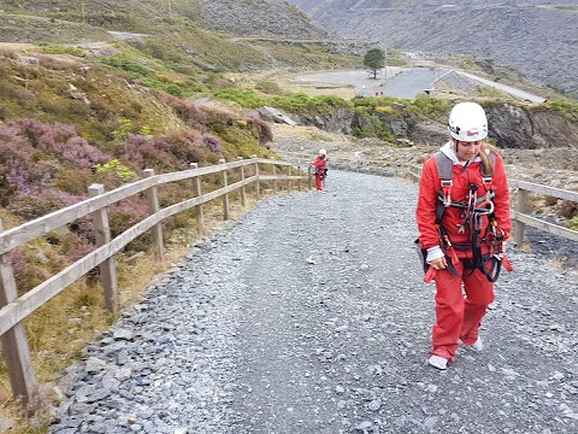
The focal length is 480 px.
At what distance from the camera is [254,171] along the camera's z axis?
1607 centimetres

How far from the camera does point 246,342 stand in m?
4.95

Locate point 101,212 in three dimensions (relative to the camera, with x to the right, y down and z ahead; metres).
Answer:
(-2.01, -0.05, 5.36)

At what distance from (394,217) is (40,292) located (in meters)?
8.74

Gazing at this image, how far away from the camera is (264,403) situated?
12.8 feet

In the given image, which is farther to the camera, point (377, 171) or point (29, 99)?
point (377, 171)

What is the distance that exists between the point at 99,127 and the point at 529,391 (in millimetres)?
11496

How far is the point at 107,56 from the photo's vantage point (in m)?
45.4

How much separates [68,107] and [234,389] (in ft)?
35.6

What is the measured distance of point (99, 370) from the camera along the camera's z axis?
14.4 ft

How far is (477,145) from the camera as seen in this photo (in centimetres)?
395

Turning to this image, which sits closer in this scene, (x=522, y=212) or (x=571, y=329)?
(x=571, y=329)

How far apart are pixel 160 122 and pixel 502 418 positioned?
44.8ft

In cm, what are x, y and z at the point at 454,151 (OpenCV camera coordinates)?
(144, -57, 407)

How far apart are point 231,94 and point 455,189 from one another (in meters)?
42.5

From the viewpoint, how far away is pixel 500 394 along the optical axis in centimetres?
381

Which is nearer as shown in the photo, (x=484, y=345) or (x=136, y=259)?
(x=484, y=345)

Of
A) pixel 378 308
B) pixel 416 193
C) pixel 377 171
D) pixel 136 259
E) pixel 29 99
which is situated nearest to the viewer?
pixel 378 308

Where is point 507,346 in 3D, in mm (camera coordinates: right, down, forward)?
(2169, 1285, 4610)

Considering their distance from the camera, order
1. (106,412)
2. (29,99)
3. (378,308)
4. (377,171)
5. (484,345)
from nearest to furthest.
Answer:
(106,412) → (484,345) → (378,308) → (29,99) → (377,171)

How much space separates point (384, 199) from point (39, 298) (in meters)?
11.9

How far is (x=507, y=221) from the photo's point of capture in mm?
4084

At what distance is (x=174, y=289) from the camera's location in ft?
21.1
